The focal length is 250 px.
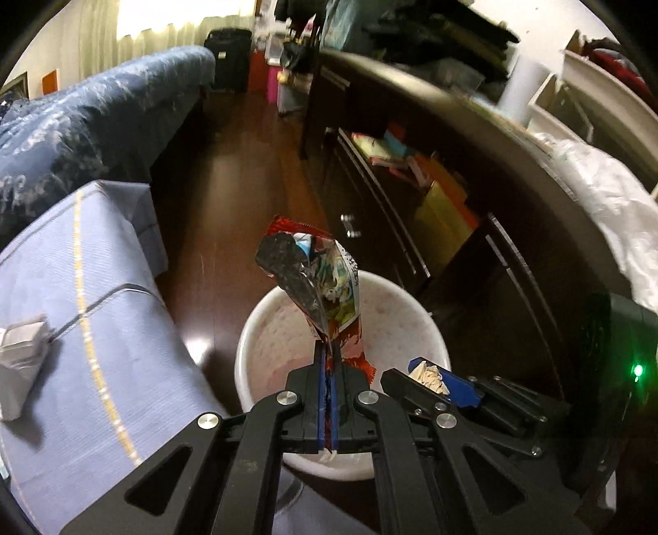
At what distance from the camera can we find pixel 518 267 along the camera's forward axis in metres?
0.233

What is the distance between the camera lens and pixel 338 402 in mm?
79

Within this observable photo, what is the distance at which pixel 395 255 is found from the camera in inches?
19.78

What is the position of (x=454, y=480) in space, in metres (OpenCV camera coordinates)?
(0.032, 0.049, 0.042)

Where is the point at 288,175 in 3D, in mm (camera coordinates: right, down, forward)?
(-174, -523, 1139)

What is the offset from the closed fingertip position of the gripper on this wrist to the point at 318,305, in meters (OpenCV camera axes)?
(-0.002, -0.025, -0.021)

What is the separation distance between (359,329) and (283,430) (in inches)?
3.35

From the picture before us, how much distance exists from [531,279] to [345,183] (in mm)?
605

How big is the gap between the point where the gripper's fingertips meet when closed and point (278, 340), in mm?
223

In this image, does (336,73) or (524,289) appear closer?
(524,289)

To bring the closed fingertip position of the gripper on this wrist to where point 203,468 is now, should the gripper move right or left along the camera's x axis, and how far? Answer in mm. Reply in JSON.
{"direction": "left", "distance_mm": 31}

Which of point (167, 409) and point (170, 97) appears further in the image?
point (170, 97)

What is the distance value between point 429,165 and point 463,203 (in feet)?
0.424

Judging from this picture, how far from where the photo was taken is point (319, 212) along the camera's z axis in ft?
3.305

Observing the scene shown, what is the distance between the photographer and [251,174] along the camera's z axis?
1.095 m

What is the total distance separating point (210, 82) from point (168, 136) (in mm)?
885

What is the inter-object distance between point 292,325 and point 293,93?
1834mm

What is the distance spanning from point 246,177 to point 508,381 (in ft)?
3.947

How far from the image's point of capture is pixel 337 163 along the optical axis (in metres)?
0.750

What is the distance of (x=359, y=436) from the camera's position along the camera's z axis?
0.066 m

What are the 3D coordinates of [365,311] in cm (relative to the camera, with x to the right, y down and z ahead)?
(5.6, 3.9, 33.7)

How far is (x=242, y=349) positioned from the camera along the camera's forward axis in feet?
0.690

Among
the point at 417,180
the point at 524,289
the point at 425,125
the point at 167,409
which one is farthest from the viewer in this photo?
the point at 417,180

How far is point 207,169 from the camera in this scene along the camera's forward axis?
3.485 feet

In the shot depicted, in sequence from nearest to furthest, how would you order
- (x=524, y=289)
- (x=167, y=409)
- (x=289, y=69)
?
(x=167, y=409), (x=524, y=289), (x=289, y=69)

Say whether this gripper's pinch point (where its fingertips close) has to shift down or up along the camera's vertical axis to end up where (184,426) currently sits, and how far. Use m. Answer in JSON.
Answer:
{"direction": "down", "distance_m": 0.041}

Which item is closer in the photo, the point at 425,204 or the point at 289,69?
the point at 425,204
